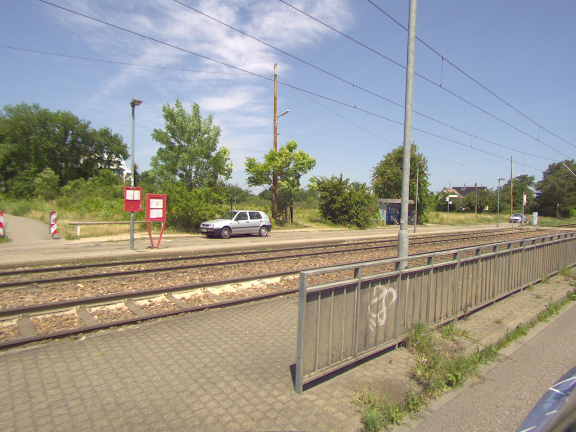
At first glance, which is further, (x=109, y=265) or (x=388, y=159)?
(x=388, y=159)

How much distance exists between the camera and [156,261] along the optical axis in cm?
986

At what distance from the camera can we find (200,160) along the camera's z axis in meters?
20.6

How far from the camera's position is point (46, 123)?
52.4m

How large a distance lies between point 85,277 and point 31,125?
5405 centimetres

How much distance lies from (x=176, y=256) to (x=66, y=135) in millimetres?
59678

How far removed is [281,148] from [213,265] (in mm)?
16632

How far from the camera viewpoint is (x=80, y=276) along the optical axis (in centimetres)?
724

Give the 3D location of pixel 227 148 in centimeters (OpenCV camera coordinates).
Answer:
(-390, -417, 2282)

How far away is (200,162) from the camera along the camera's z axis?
19.9 meters

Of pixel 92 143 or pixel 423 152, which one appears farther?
pixel 92 143

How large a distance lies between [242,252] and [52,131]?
184 feet

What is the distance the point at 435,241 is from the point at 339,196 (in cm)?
1356

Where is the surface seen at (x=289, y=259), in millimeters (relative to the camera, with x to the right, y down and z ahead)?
(47, 1278, 11083)

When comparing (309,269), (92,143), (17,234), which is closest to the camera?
(309,269)

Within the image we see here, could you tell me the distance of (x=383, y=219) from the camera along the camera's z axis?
32962 mm

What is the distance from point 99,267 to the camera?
883 cm

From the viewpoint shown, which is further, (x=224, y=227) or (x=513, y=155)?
(x=513, y=155)

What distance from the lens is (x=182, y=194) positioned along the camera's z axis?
770 inches

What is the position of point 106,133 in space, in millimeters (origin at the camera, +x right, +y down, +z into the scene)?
(-31021, -13635, 59601)

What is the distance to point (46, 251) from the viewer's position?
11.5 metres

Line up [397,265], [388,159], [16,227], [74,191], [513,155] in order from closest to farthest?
[397,265]
[16,227]
[388,159]
[74,191]
[513,155]

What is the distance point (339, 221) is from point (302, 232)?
7.08 metres
